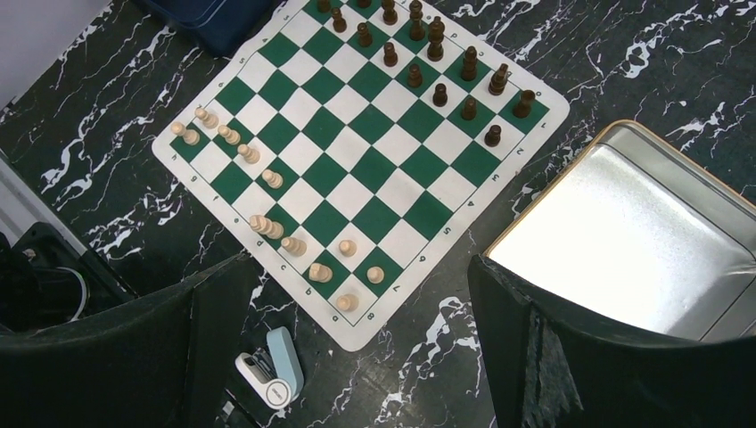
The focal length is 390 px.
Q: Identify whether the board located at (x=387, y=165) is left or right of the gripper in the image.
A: right
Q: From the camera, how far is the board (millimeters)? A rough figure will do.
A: 401 mm
